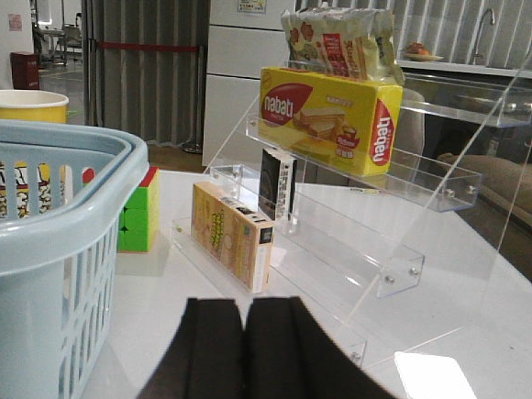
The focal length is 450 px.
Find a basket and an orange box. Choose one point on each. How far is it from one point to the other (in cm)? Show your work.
Basket: pixel (31, 256), depth ~ 19.7 cm
Orange box: pixel (337, 121), depth ~ 47.5 cm
Difference in the image plane ~ 22.5 cm
Depth difference = 47.5 - 19.7 = 27.8 cm
Distance = sqrt(difference in the image plane**2 + depth difference**2) = sqrt(22.5**2 + 27.8**2) = 35.8 cm
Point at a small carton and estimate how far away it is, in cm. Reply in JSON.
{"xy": [235, 233], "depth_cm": 50.7}
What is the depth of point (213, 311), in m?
0.104
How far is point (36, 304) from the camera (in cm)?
22.6
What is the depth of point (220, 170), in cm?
61.2
